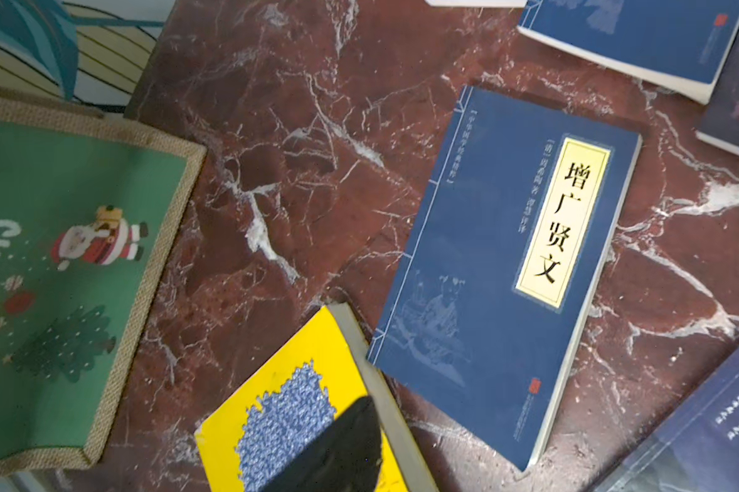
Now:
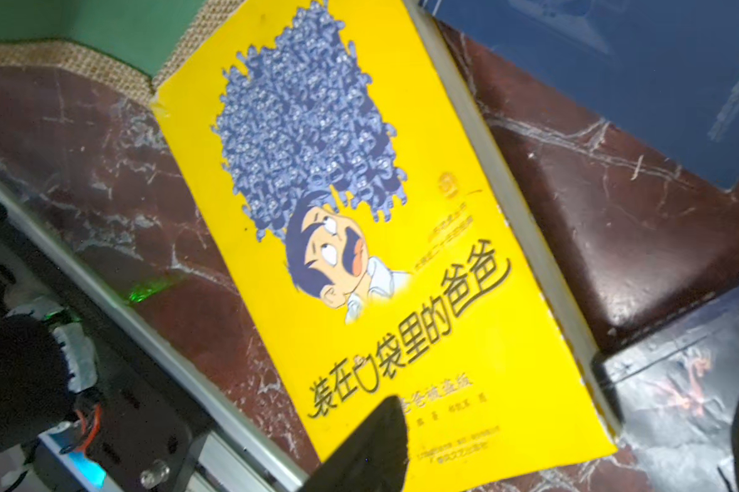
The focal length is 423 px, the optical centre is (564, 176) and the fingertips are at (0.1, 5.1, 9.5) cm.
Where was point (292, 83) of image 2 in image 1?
[289, 414]
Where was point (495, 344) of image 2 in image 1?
out of view
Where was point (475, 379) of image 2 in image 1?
out of view
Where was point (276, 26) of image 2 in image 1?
[282, 378]
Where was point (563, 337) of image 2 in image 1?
out of view
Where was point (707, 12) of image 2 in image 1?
[509, 361]
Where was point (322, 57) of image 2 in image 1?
[308, 397]
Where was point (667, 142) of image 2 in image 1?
[495, 442]
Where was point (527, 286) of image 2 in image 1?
out of view
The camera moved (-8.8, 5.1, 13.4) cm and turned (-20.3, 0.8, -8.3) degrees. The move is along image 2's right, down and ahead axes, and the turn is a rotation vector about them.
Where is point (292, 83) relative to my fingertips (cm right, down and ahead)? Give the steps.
In image 1: (289, 414)
Lens distortion: small, but non-square pixels can throw off triangulation
Estimated depth ≈ 17.7 cm
Right of the camera ≈ -11.4 cm
Down from the camera ≈ -3.6 cm
From the fingertips = (right, down, depth) - fingertips = (-11.4, -3.6, 17.7) - (0.1, 5.1, 9.5) = (-11.5, -8.7, 8.2) cm
If I closed now, would that point be between the fingertips? no
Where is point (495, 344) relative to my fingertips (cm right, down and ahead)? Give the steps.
In image 1: out of view, so can't triangulate
Estimated depth ≈ 16.2 cm
Right of the camera ≈ -2.6 cm
Down from the camera ≈ 6.0 cm
From the fingertips = (right, down, depth) - fingertips = (-2.6, 6.0, 16.2) - (0.1, 5.1, 9.5) = (-2.7, 0.9, 6.7) cm
If I closed now, would that point be between the fingertips? no
